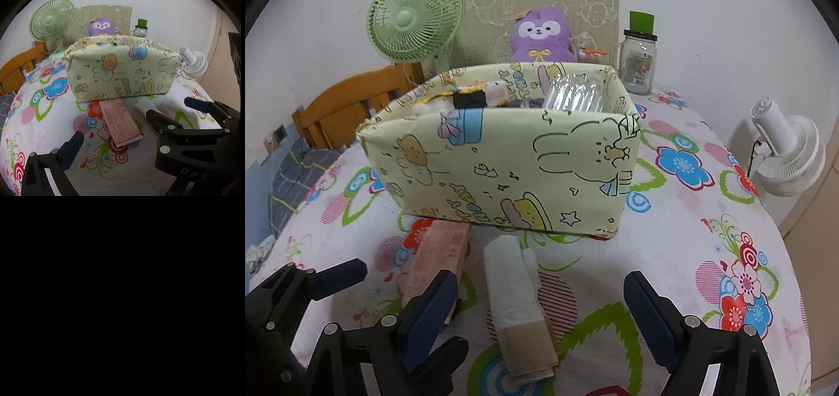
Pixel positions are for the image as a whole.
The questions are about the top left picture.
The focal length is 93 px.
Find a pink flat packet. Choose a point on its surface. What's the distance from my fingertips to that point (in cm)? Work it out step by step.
Where the fingertips would meet: pixel (121, 129), depth ≈ 13.1 cm
Pink flat packet: pixel (120, 125), depth ≈ 13.2 cm
Forward = object depth - fingertip depth = 13.2 - 13.1 = 0.1 cm
Right of the fingertips ≈ -0.1 cm
Down from the fingertips ≈ -0.6 cm
Total distance = √(forward² + right² + down²) = √(0.1² + (-0.1)² + (-0.6)²) = 0.6 cm
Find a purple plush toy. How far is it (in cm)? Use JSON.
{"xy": [101, 27], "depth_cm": 34.2}
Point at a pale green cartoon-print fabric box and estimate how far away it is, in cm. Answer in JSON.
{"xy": [120, 72], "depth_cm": 12.8}
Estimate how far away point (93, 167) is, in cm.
9.8
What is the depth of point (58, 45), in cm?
31.8
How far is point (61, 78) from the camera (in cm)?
21.7
